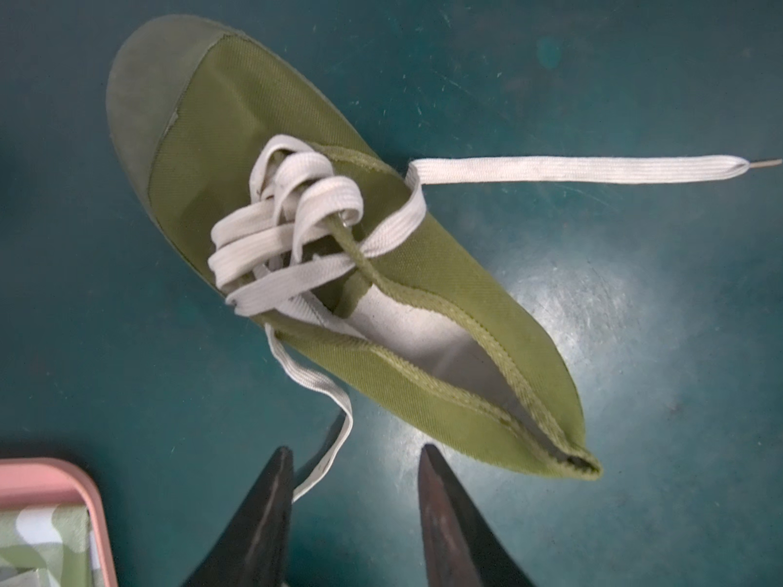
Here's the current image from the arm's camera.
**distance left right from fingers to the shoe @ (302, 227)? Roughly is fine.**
0.02 m to the left

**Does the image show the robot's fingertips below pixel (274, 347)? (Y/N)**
Y

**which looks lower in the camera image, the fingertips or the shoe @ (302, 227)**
the fingertips

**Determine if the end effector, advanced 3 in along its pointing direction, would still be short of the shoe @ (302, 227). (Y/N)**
N

